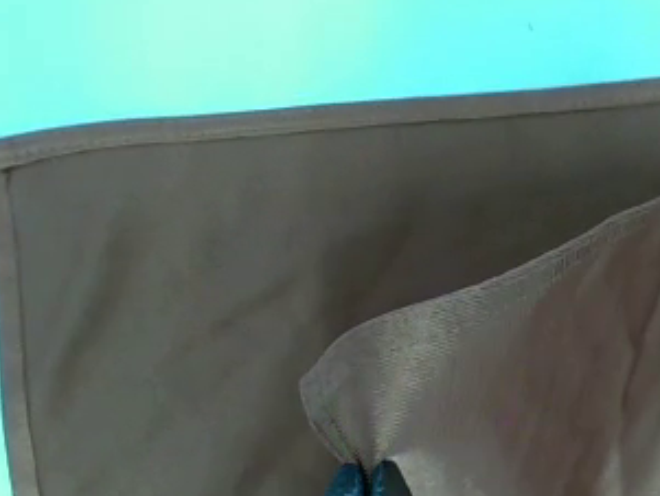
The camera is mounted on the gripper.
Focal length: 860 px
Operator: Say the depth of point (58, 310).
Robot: approx. 0.264 metres
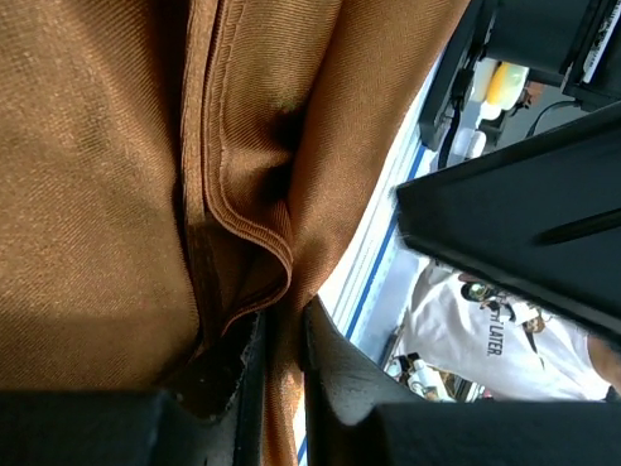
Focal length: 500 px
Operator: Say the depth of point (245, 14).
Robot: approx. 0.089 metres
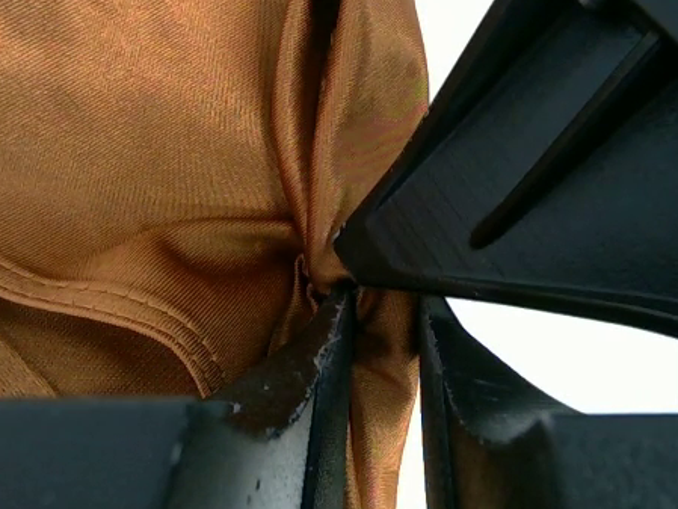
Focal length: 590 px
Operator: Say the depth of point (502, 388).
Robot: approx. 0.085 metres
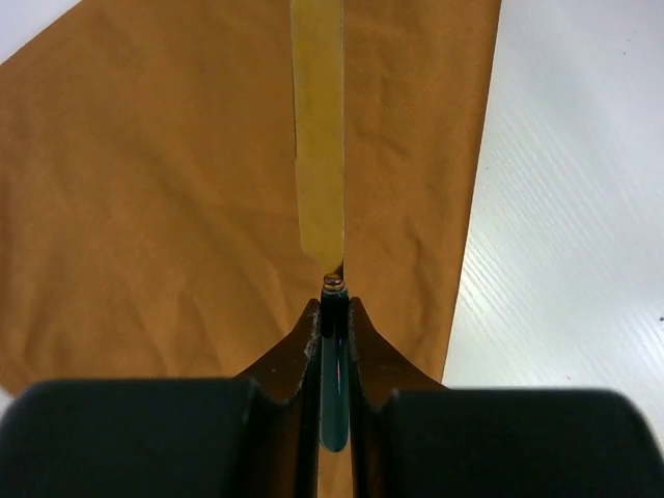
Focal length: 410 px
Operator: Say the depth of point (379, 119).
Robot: approx. 0.233 metres
